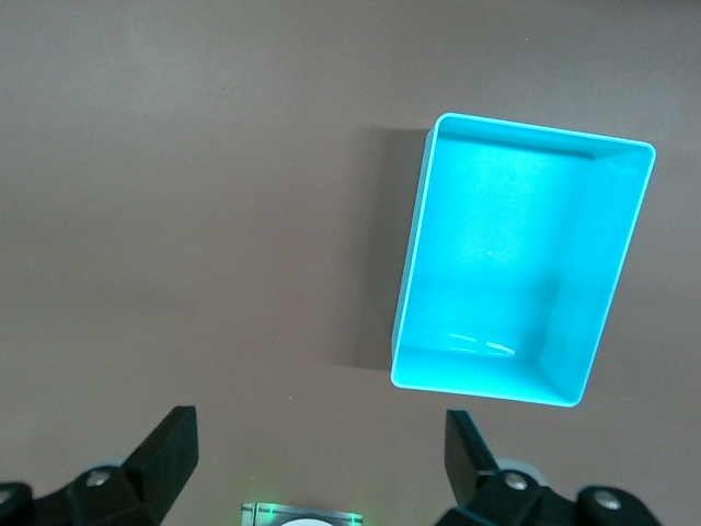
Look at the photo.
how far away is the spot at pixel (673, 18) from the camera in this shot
50.9 centimetres

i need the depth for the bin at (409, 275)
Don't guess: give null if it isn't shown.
49.8 centimetres

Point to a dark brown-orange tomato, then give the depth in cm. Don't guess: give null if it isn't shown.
null

